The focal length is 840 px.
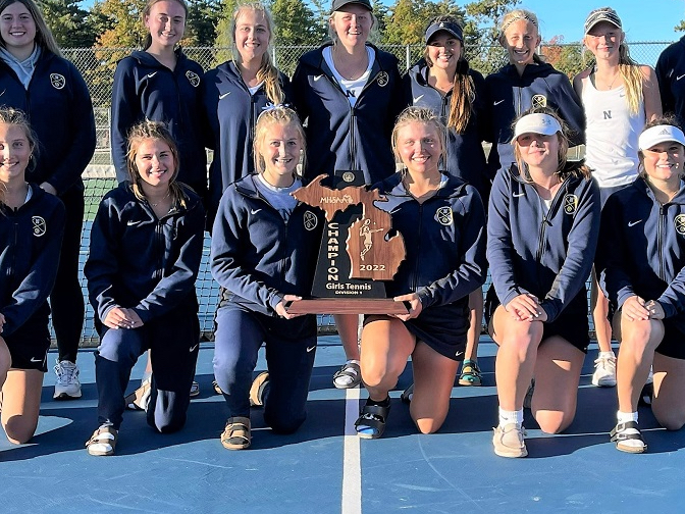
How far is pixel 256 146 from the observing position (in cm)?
388

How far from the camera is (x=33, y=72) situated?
4.17 meters

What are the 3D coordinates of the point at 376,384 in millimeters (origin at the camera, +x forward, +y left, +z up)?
(3852, -154, -582)

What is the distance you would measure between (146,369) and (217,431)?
85cm

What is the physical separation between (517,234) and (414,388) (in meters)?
0.87

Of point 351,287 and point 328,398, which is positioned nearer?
point 351,287

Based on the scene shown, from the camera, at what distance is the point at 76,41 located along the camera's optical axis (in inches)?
1765

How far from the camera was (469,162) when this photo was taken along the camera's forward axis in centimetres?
443

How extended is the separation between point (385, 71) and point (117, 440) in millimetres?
2282

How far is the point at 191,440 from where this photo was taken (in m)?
3.80

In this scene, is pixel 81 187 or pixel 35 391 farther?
pixel 81 187

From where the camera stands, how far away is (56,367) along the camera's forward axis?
14.7 ft

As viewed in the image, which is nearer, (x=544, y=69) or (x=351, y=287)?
(x=351, y=287)

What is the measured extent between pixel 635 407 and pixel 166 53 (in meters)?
2.86

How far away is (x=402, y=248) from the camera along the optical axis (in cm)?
373

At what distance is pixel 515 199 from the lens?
12.7 ft

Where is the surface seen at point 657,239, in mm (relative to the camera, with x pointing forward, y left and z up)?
(3933, -1442, 84)

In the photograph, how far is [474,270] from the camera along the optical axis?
12.7 feet

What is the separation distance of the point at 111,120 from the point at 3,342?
1380 mm

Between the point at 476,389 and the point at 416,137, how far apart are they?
1.52 meters

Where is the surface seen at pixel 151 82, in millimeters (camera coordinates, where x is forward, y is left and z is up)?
(4268, 991, 907)
